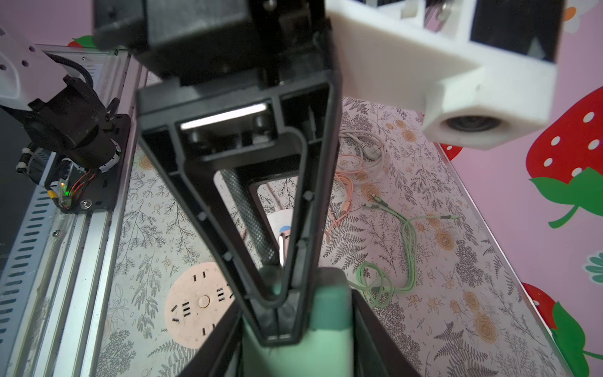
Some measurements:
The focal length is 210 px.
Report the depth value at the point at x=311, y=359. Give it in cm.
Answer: 7.3 cm
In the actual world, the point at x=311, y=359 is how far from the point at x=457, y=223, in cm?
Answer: 51.9 cm
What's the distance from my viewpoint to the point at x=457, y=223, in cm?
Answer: 46.1 cm
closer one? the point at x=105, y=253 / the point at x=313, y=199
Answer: the point at x=313, y=199
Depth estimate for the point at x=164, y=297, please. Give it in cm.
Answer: 31.4 cm
